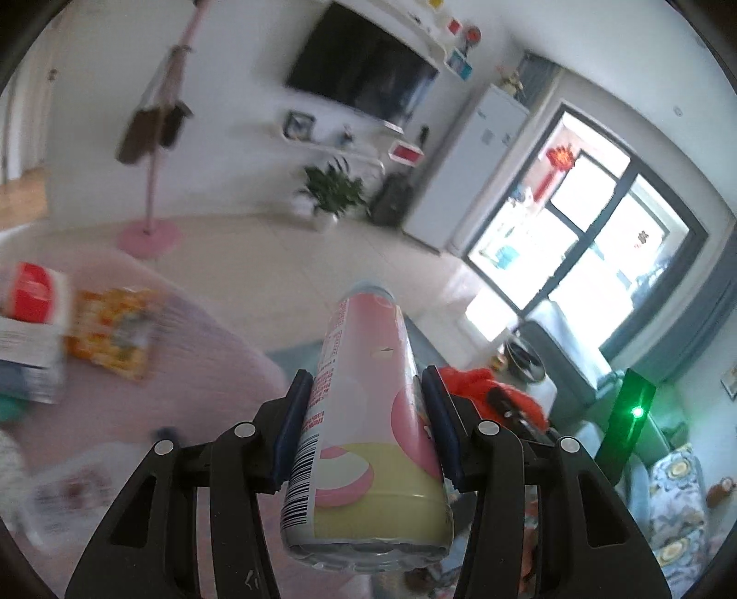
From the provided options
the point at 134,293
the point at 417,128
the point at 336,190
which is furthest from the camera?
the point at 417,128

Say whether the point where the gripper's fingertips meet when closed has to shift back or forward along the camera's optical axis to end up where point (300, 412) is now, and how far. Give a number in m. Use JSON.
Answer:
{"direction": "back", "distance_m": 0.039}

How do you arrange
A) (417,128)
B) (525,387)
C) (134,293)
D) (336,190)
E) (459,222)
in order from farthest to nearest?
1. (459,222)
2. (417,128)
3. (336,190)
4. (525,387)
5. (134,293)

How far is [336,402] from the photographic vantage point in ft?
0.296

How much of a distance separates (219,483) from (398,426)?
5.4 cm

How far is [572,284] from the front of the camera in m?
2.657

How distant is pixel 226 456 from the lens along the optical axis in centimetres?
6.1

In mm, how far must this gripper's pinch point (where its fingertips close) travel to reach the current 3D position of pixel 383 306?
40

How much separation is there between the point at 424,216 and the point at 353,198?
95.5cm

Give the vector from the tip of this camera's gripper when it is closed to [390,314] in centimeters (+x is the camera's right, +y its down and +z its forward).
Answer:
(1.2, -3.0, 1.3)

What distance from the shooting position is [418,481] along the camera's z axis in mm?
64

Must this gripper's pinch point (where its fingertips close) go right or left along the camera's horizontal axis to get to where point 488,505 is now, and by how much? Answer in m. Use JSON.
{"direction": "right", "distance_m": 0.027}

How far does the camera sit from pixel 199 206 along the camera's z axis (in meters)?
1.460

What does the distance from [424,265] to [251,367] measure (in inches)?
91.23

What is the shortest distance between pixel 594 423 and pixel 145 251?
261.8 cm

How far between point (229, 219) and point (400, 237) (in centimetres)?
156.5

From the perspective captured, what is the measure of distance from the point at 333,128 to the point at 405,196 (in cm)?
105.4

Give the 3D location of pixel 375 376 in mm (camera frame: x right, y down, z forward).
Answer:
(3, 26, 100)

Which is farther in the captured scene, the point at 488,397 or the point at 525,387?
the point at 525,387

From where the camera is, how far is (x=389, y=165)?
221.1 cm

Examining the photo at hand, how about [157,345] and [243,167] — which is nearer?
[157,345]

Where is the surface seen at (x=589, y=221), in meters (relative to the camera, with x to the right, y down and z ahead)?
(2.989, -1.126, 2.845)

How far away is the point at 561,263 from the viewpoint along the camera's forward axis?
7.679 feet

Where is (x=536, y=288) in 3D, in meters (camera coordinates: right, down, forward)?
(2.056, -0.202, 3.032)

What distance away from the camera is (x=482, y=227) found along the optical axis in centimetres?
281.0

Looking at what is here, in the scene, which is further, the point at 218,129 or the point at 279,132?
the point at 279,132

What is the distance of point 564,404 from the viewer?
4.609 ft
